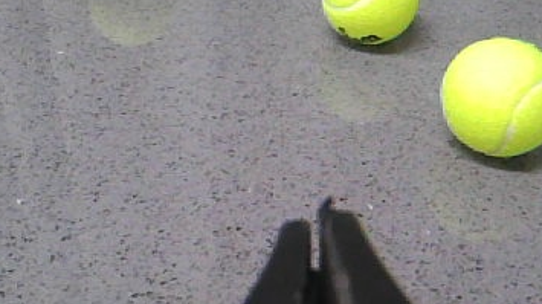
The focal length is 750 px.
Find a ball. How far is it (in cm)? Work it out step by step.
Pixel: (503, 90)
Edges: (503, 38), (503, 156)
Size in pixels = 156 - 38 = 118 px
Physical size ≈ 6.4 cm
Depth = focal length × physical size / size in pixels = 750 × 6.4 / 118 = 40.7 cm
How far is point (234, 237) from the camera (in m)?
0.360
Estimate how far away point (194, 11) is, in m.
0.560
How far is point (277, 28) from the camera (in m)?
0.545
